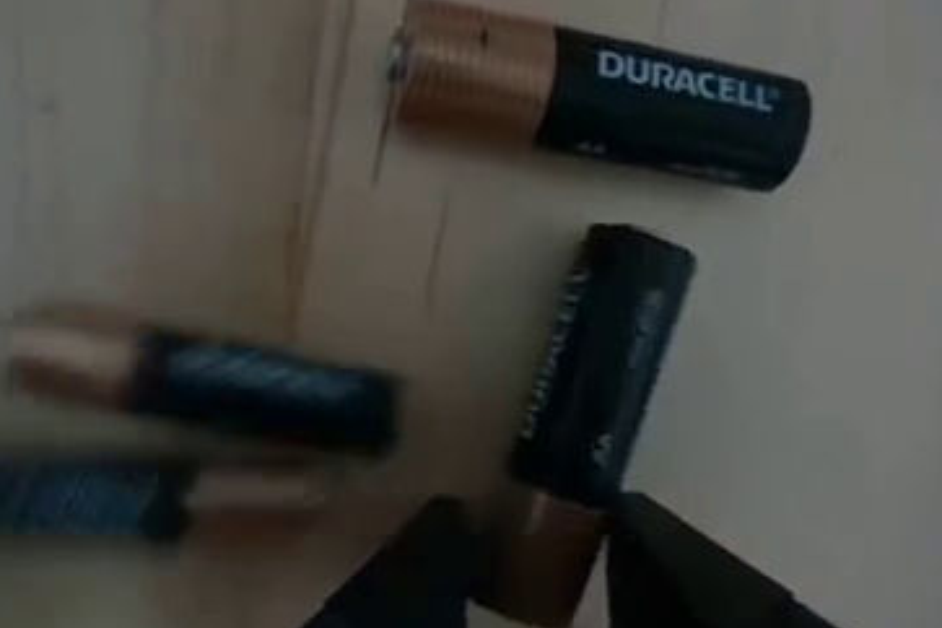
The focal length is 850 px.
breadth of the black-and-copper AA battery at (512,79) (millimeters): 12
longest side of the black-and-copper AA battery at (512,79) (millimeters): 47
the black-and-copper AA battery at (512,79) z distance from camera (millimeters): 89
